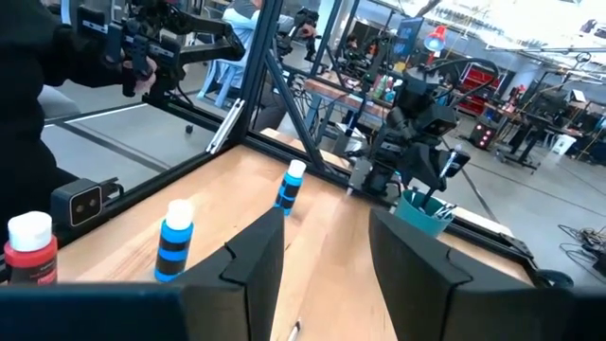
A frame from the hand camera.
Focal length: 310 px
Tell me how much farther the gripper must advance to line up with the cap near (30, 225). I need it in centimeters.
Around 12.2 cm.
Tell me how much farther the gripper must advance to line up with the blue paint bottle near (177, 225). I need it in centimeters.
Around 19.0 cm.
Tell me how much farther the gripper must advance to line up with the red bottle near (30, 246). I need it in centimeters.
Around 11.7 cm.
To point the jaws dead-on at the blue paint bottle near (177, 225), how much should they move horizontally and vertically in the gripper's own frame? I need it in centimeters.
Left: 14.4 cm, down: 11.8 cm.
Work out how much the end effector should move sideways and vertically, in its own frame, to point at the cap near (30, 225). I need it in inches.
Left: 9.2 in, down: 3.0 in.
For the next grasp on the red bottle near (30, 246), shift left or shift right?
Left.
